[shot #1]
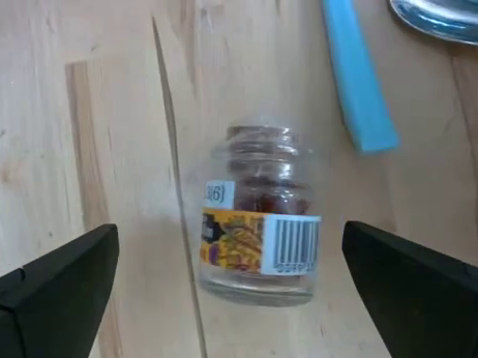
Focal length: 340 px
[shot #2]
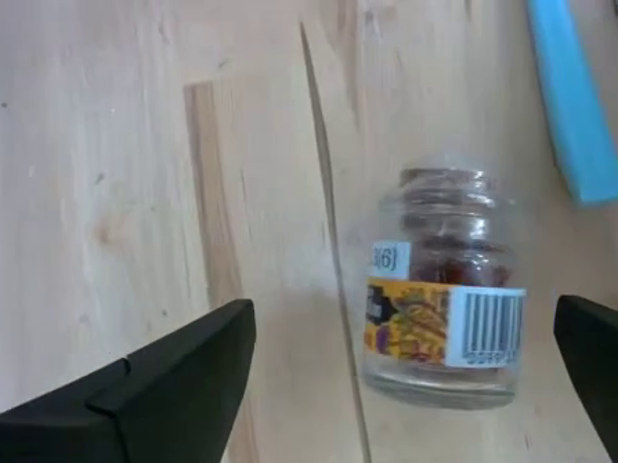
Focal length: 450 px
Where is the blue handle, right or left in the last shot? right
